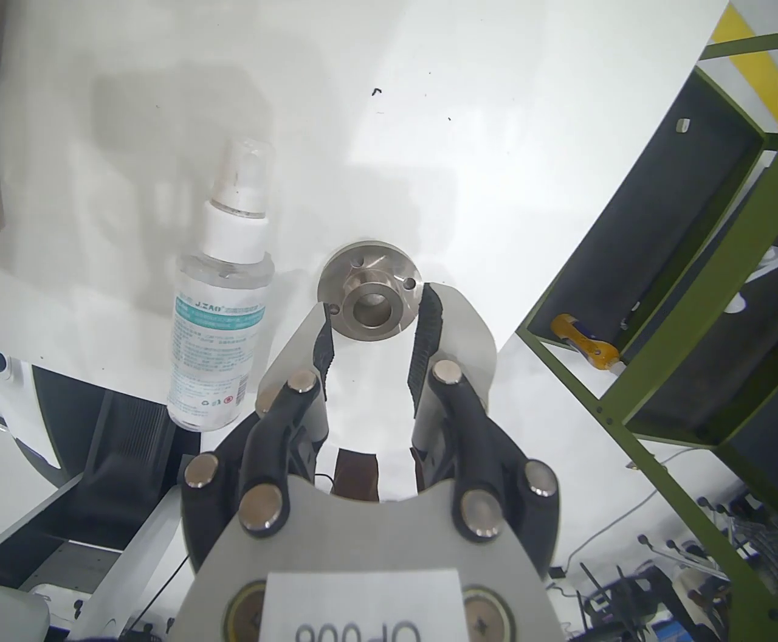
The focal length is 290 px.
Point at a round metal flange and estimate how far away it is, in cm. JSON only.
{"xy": [371, 286], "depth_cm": 14.1}
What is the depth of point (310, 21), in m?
0.107
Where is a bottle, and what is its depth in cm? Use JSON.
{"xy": [222, 281], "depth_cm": 12.0}
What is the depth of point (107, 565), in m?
0.504
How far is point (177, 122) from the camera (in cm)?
12.0
